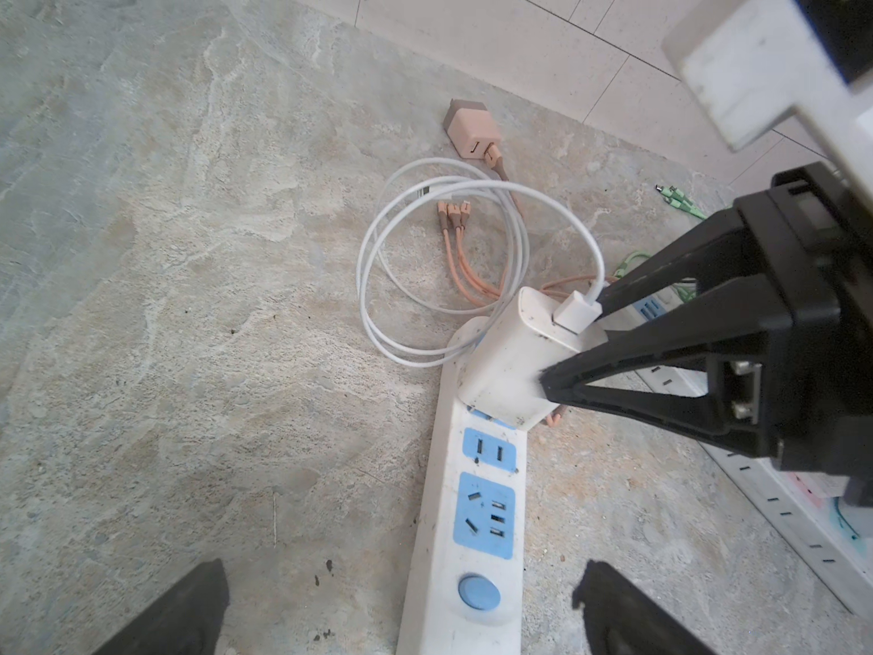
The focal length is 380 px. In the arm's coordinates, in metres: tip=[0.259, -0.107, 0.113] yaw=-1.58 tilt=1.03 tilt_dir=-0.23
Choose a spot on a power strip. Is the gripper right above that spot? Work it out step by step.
Power strip: pixel (465, 580)
Going straight down, the gripper lands at: (322, 591)
Error right in the picture ≈ 0.061 m
Error up in the picture ≈ 0.004 m
Picture right, in the arm's axes = (cos(yaw), sin(yaw)) = (cos(-1.58), sin(-1.58)) = (-0.009, -1.000)
Picture up, in the arm's axes = (-sin(yaw), cos(yaw)) = (1.000, -0.009)
Move = error right · picture right + error up · picture up = 0.061 · (-0.009, -1.000) + 0.004 · (1.000, -0.009) = (0.003, -0.061) m
Goal = tip + move = (0.259, -0.107) + (0.003, -0.061) = (0.262, -0.168) m
Distance to move = √(0.003² + (-0.061)²) = 0.061 m
Lined up (within 0.02 m)? 0.061 ≥ 0.02, so no
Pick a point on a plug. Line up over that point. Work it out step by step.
Plug: pixel (469, 124)
Going straight down, the gripper lands at: (322, 591)
Error right in the picture ≈ 0.099 m
Error up in the picture ≈ 0.362 m
Picture right, in the arm's axes = (cos(yaw), sin(yaw)) = (cos(-1.58), sin(-1.58)) = (-0.009, -1.000)
Picture up, in the arm's axes = (-sin(yaw), cos(yaw)) = (1.000, -0.009)
Move = error right · picture right + error up · picture up = 0.099 · (-0.009, -1.000) + 0.362 · (1.000, -0.009) = (0.361, -0.102) m
Goal = tip + move = (0.259, -0.107) + (0.361, -0.102) = (0.620, -0.209) m
Distance to move = √(0.361² + (-0.102)²) = 0.375 m
Lined up to begin with (within 0.02 m)? 0.375 ≥ 0.02, so no
